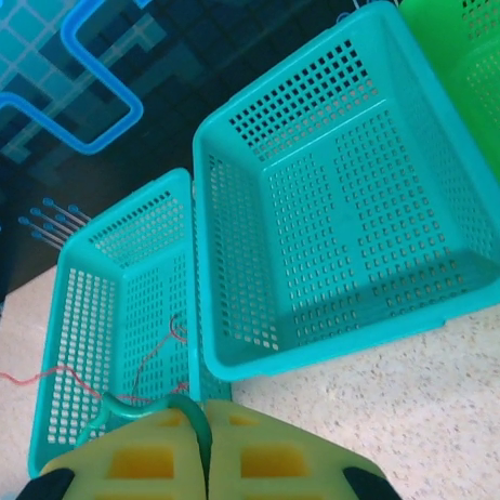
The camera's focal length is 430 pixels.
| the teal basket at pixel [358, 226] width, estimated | 26.3 centimeters. |
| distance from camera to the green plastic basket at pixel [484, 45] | 45.3 centimeters. |
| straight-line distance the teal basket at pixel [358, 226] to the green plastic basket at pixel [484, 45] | 23.8 centimeters. |
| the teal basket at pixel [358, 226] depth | 45.9 centimeters. |
